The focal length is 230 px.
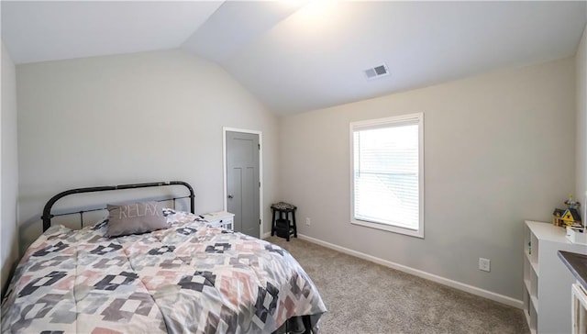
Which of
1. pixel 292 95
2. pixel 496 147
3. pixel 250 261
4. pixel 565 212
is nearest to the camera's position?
pixel 250 261

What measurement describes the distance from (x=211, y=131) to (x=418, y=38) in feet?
9.39

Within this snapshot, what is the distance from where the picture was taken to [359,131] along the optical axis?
3398 mm

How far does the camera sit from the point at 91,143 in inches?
99.5

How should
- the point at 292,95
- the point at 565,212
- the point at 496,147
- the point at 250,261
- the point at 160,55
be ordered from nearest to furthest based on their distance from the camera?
the point at 250,261 < the point at 565,212 < the point at 496,147 < the point at 160,55 < the point at 292,95

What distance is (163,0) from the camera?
1850 millimetres

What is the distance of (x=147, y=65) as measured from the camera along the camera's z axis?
2.92 meters

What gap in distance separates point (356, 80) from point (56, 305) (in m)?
3.19

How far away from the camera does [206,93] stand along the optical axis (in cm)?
351

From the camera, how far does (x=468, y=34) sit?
6.77 ft

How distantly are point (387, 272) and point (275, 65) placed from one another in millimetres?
3074

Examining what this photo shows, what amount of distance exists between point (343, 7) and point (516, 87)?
1.80 meters

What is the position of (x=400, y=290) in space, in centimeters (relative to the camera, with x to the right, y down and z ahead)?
(116, 133, 254)

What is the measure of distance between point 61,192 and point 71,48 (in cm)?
139

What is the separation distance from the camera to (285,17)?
248cm

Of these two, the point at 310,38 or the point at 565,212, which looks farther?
the point at 310,38

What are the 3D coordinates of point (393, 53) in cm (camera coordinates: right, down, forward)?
(105, -118, 246)

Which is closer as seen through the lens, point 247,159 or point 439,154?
point 439,154

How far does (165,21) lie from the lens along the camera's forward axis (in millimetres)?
2238

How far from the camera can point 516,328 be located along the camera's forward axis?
1943 mm

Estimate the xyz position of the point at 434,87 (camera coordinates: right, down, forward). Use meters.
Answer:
(1.61, -0.91, 2.69)

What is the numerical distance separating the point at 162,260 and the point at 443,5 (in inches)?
115
